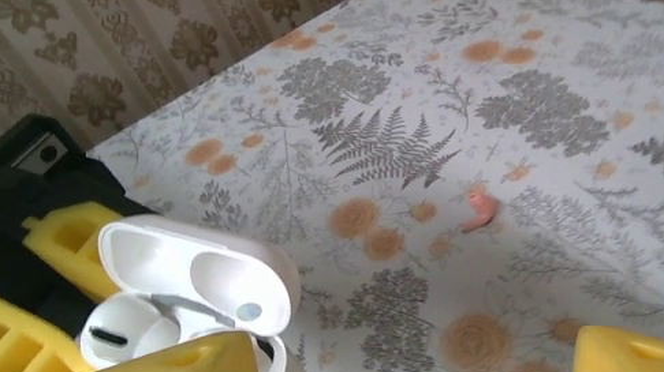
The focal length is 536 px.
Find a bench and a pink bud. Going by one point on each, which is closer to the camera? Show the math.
Bench: pixel (623, 97), depth ≈ 44.5 cm
Pink bud: pixel (480, 210), depth ≈ 38.2 cm
Compare the depths: 38.2 < 44.5
Closer to the camera: pink bud
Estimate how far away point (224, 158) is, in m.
0.53
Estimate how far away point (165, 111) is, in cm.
63.8
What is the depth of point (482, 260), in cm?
35.7
